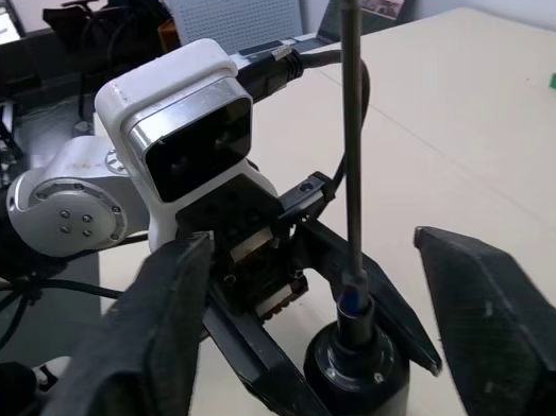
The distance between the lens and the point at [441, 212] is 38.9 cm.
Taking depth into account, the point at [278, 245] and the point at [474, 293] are 10.7 cm apart.
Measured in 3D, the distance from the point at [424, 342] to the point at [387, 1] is 103.2 cm.
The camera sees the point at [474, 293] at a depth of 7.5 cm.
